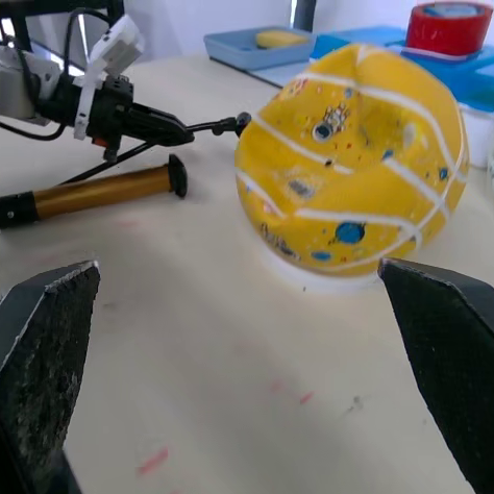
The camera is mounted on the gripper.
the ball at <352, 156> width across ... 15.8 centimetres
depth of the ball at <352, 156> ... 30.8 centimetres
